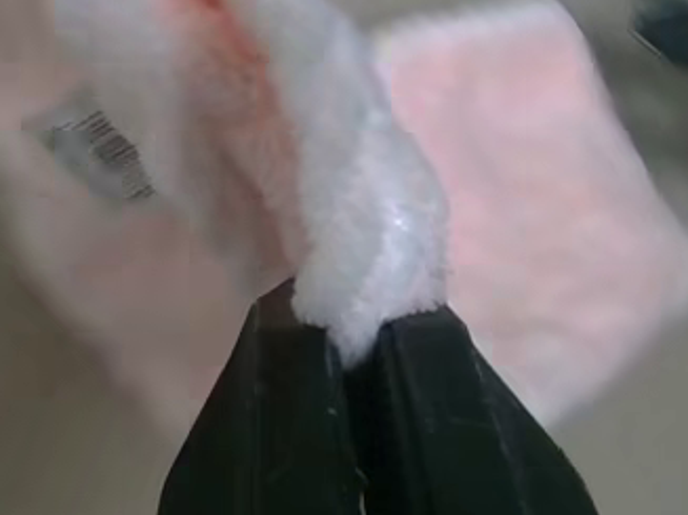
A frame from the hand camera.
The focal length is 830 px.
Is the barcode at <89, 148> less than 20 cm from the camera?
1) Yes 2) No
1)
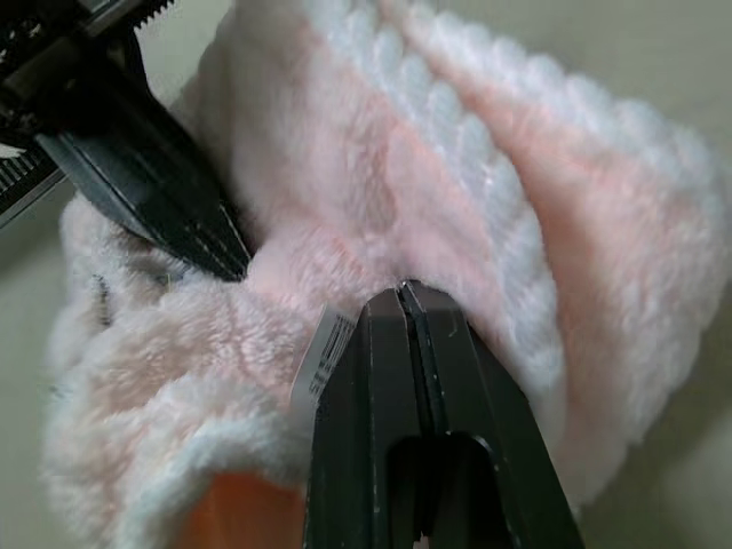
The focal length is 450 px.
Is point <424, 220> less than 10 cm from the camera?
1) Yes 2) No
1)
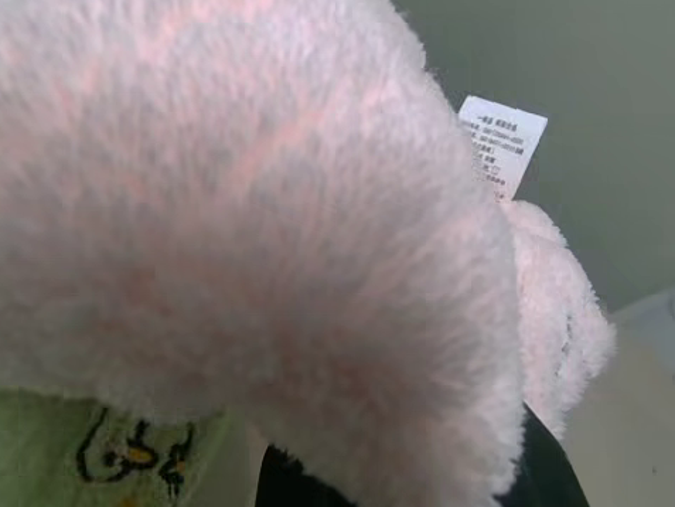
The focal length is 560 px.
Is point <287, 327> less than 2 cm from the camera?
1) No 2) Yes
1)
